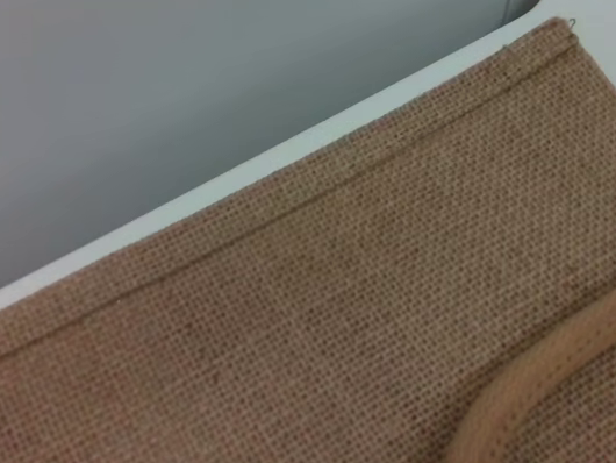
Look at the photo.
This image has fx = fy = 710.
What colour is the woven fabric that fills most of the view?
Brown
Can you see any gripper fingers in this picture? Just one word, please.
No
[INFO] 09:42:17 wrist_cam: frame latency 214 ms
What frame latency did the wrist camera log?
The logged frame latency was 214 ms.
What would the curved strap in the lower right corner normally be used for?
It looks like a handle, which is normally used for holding or carrying something.
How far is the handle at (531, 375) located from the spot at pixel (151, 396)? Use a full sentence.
From the handle at (531, 375) to the spot at pixel (151, 396) it is 11.0 cm.
